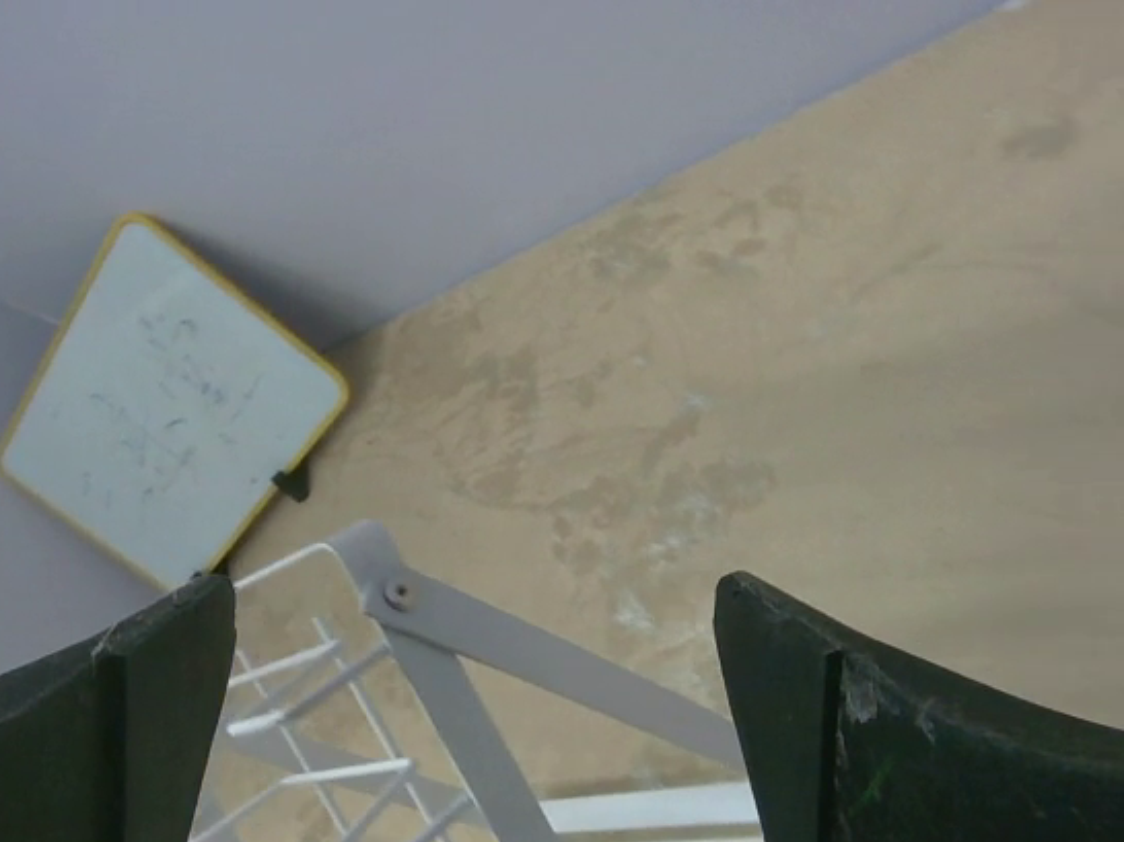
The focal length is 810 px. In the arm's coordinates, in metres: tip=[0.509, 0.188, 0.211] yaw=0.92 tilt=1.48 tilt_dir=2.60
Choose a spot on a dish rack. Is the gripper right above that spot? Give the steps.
Dish rack: pixel (431, 622)
Spot straight below the gripper: (935, 752)
Offset right in the picture ~ -0.022 m
Offset up in the picture ~ 0.003 m
Picture right, in the arm's axes = (cos(yaw), sin(yaw)) = (cos(0.92), sin(0.92)) = (0.606, 0.796)
Picture up, in the arm's axes = (-sin(yaw), cos(yaw)) = (-0.796, 0.606)
Move = offset right * picture right + offset up * picture up = -0.022 * (0.606, 0.796) + 0.003 * (-0.796, 0.606) = (-0.016, -0.016) m
New position = tip + move = (0.509, 0.188) + (-0.016, -0.016) = (0.493, 0.172) m
Distance to move = sqrt((-0.016)**2 + (-0.016)**2) = 0.023 m
Lined up (within 0.02 m)? 0.023 >= 0.02, so no
